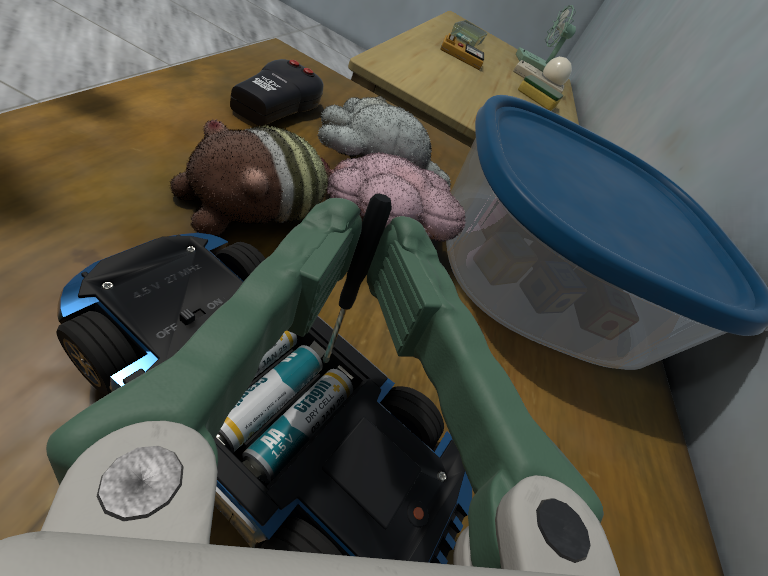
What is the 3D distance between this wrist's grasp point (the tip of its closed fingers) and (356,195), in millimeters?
133

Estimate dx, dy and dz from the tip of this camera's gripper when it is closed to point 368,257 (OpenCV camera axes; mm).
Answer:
(2, 5, -6)

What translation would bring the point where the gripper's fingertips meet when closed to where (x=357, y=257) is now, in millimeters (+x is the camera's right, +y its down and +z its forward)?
(-2, 5, -6)

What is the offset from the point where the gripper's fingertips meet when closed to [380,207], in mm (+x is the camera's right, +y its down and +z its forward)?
(6, -9, -17)

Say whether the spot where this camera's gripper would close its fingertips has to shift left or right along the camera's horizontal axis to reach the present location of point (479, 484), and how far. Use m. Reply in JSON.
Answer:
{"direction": "right", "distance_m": 0.027}

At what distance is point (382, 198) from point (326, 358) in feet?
0.252

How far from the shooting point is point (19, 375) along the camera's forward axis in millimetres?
158

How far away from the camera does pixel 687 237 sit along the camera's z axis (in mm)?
314

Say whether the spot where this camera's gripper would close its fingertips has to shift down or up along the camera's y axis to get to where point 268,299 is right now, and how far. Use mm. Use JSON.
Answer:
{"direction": "down", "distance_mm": 18}

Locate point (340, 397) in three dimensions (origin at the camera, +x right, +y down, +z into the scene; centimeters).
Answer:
(-1.8, 4.6, 16.0)

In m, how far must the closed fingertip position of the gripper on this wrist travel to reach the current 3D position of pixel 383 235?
0.012

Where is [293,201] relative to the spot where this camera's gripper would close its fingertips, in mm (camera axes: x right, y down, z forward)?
(-50, -39, 109)

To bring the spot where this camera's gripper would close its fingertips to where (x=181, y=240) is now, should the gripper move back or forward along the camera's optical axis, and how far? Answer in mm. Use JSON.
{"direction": "forward", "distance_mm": 39}

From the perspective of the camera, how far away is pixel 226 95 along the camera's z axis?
35.5cm

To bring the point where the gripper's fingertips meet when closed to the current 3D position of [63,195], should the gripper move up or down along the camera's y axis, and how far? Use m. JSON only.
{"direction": "up", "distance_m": 0.037}

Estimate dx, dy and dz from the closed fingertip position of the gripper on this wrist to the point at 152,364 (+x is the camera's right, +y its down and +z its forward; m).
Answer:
(-0.075, 0.043, 0.002)

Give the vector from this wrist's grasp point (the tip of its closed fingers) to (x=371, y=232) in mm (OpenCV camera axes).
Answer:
(3, -2, -12)

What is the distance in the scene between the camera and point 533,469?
74mm
